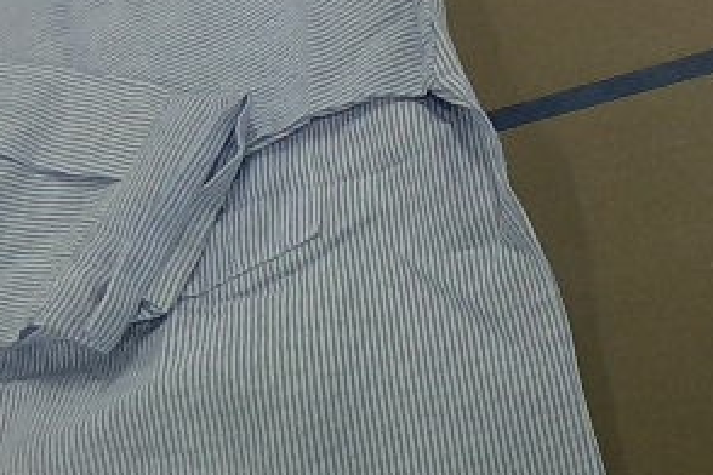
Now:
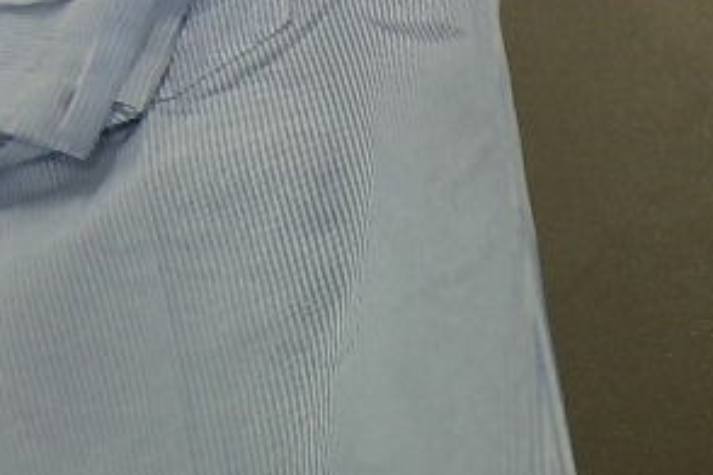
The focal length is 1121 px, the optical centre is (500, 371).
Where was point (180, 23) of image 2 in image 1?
[215, 216]
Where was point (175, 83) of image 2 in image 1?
[203, 280]
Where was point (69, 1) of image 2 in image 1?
[112, 181]
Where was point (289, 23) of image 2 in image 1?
[320, 224]
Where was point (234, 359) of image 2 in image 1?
out of view
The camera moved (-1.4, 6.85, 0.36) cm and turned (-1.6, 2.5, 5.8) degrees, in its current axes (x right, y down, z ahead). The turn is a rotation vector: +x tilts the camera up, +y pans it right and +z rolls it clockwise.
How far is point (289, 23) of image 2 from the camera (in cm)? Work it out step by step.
In image 1: (320, 224)
Lens distortion: small
Without the rotation = (320, 224) rotated by (1.6, -2.5, -5.8) degrees = (253, 212)
Shift in y = 212 - 23 = 189 px
Pixels from centre = 212 - 371 = -159 px
Depth = (focal length * move down - pixels from centre * move ahead) / shift = (1121 * 6.85 - (-159) * 0.36) / 189 = (7678.85 - (-57.24)) / 189 = 7736.09 / 189 = 40.9 cm
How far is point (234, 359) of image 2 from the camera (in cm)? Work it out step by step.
In image 1: out of view, so can't triangulate
Depth by eye: about 35.8 cm
